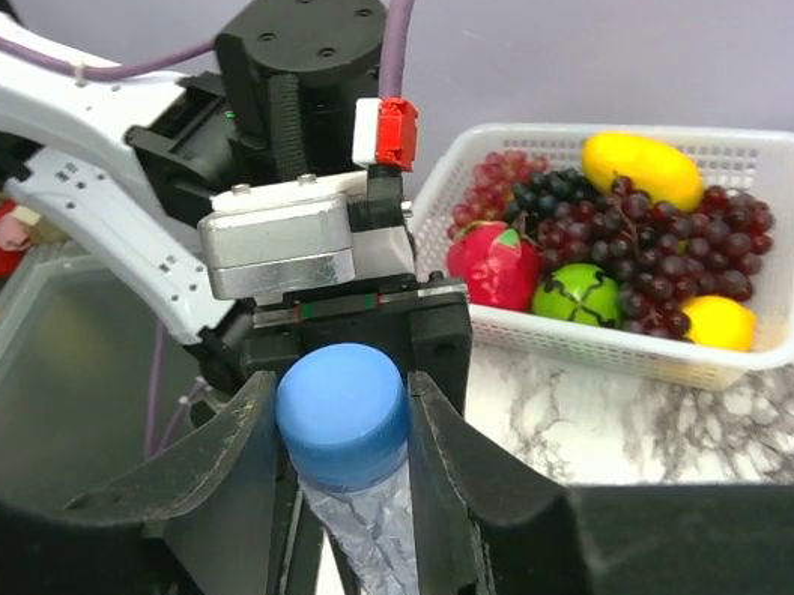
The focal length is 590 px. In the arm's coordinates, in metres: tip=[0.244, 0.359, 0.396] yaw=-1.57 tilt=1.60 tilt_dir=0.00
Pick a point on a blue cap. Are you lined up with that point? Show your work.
Blue cap: at (340, 403)
Spot straight below the gripper: below the image
Gap right in the image ≈ 0.003 m
Gap up in the image ≈ -0.013 m (measured parallel to the ground, though from here the point appears above the landing spot)
Image right, in the arm's axes = (cos(yaw), sin(yaw)) = (cos(-1.57), sin(-1.57)) = (0.001, -1.000)
Image up, in the arm's axes = (-sin(yaw), cos(yaw)) = (1.000, 0.001)
Move = gap right × image right + gap up × image up = 0.003 × (0.001, -1.000) + (-0.013) × (1.000, 0.001) = (-0.013, -0.003) m
New position = tip + move = (0.244, 0.359) + (-0.013, -0.003) = (0.231, 0.356) m
Length of the move = √((-0.013)² + (-0.003)²) = 0.013 m
Lined up (within 0.02 m)? 0.013 < 0.02, so yes
